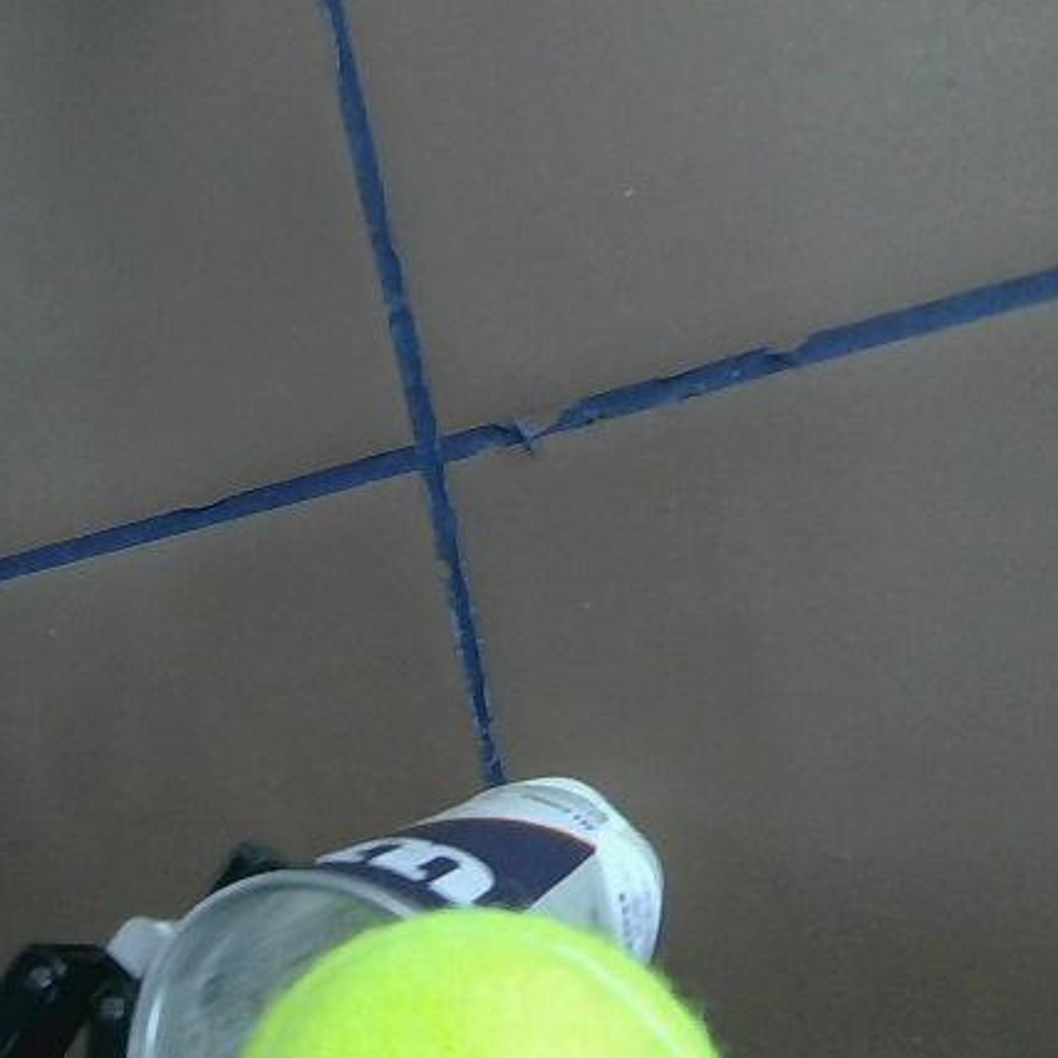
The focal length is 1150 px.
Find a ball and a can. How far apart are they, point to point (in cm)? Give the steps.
Ball: at (457, 1019), depth ≈ 15.3 cm
Can: at (538, 846), depth ≈ 29.4 cm
Gap across the image ≈ 3.5 cm
Depth gap = 29.4 − 15.3 = 14.1 cm
Total distance = √(gap across the image² + depth gap²) = √(3.5² + 14.1²) = 14.5 cm
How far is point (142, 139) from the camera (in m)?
0.498
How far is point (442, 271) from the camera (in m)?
0.442
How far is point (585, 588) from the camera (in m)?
0.411
